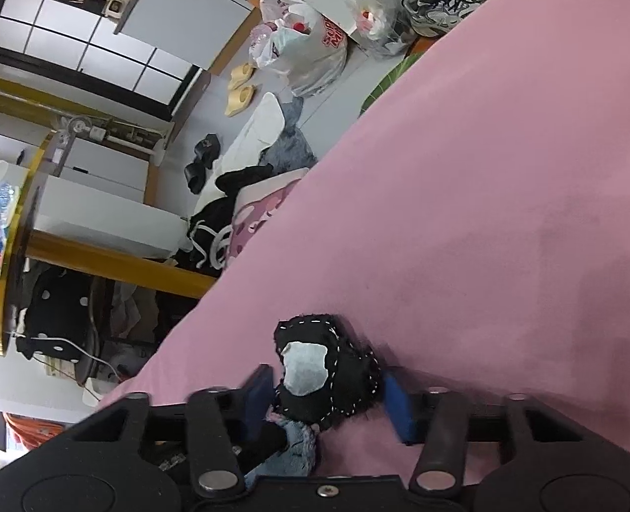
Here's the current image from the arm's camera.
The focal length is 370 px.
- Find the black toy. Give the pixel, then the depth in centimeters.
- (x=322, y=368), 13.9 cm
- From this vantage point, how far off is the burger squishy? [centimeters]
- No burger squishy in view, so I can't say.
- What depth does the camera see point (x=112, y=74) at? [centimeters]
- 219.8 cm
